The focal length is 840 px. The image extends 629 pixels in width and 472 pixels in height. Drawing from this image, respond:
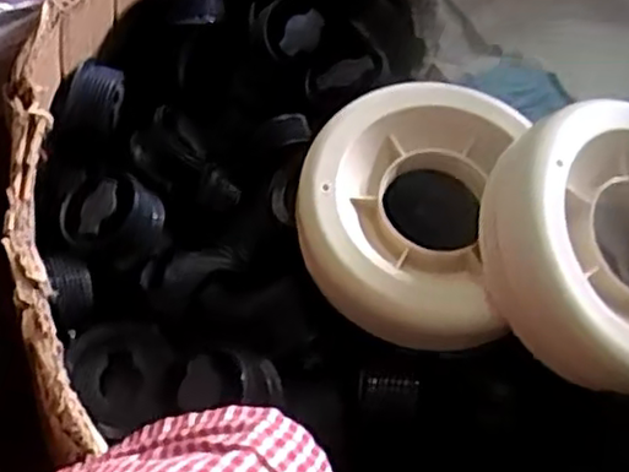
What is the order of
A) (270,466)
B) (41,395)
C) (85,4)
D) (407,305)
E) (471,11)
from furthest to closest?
(471,11)
(85,4)
(407,305)
(41,395)
(270,466)

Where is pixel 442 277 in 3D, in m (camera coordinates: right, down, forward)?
(0.071, 0.023, 0.476)

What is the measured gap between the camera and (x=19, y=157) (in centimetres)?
49.3

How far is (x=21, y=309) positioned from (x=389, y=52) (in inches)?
12.67

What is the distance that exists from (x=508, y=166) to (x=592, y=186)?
0.047 m

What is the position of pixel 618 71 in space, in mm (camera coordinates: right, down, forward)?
(214, -116, 602)

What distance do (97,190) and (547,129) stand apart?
1.014 feet

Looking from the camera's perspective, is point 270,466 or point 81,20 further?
point 81,20

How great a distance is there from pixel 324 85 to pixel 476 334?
0.739 ft

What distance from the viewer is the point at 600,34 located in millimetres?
624

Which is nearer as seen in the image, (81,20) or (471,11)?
(81,20)

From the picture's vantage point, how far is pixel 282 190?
1.920ft

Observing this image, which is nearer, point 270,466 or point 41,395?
point 270,466

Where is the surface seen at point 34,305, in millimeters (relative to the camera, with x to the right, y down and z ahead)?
(-151, 38, 443)

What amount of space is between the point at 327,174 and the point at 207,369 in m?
0.130

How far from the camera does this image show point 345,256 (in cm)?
46.3

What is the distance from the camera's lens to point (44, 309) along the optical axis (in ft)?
1.459

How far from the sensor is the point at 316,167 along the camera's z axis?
47.4 centimetres

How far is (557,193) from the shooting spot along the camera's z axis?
43.4 centimetres

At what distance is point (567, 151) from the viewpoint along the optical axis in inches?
17.32

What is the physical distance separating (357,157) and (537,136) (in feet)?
0.336

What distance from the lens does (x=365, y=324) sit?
48.2 cm

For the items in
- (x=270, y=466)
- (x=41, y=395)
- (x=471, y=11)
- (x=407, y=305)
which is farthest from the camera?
(x=471, y=11)
